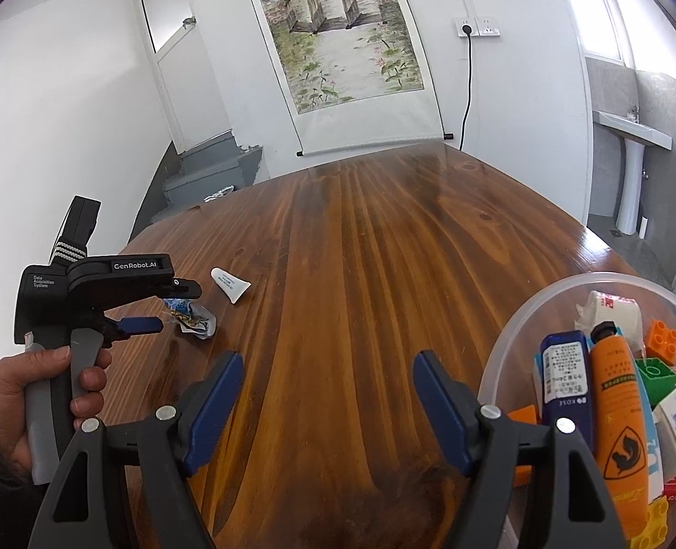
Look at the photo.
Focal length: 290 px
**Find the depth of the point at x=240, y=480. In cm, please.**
14 cm.

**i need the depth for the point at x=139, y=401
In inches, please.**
8 in.

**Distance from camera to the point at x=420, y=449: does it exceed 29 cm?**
No.

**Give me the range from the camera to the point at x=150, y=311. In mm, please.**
338 mm.

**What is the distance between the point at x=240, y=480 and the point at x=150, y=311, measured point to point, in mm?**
294 mm.

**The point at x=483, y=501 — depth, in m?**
0.04 m.

